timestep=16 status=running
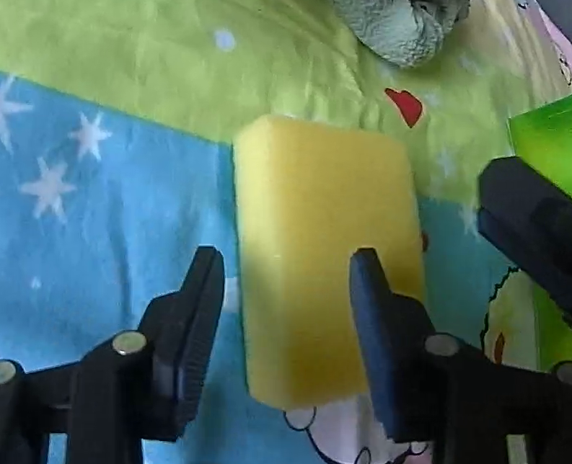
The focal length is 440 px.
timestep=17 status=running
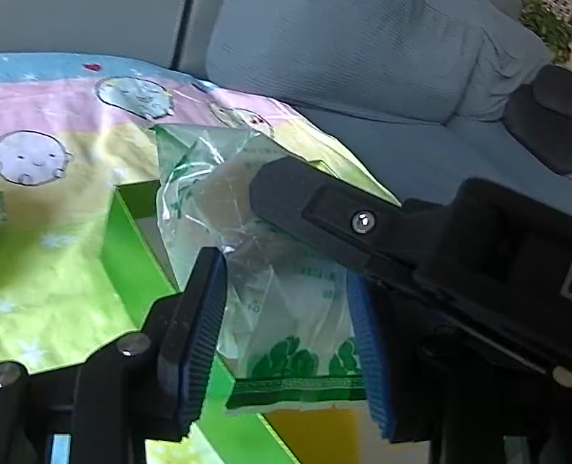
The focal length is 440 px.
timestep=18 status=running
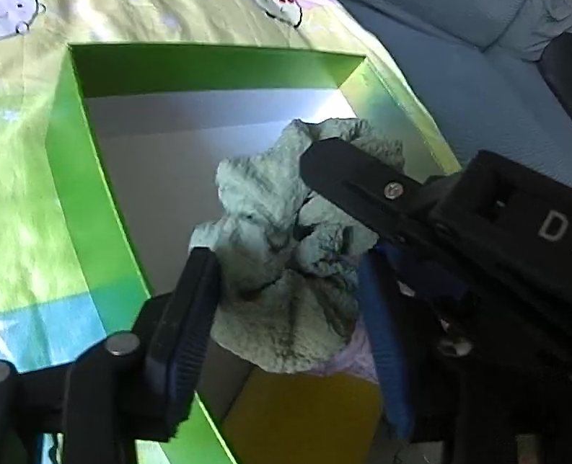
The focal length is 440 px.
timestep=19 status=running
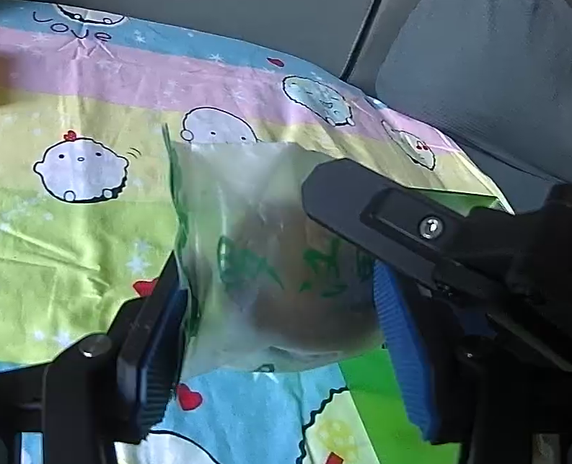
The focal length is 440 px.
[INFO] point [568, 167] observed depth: 84.8 cm
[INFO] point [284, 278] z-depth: 12.2 cm
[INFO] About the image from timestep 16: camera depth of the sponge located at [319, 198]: 13.9 cm
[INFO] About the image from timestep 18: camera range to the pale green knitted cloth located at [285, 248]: 13.3 cm
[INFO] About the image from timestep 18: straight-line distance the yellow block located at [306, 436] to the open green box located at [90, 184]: 13.7 cm
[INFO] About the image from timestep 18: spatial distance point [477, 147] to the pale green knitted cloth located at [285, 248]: 46.1 cm
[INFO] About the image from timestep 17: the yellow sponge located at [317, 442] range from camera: 24.6 cm
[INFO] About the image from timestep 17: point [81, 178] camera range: 35.7 cm
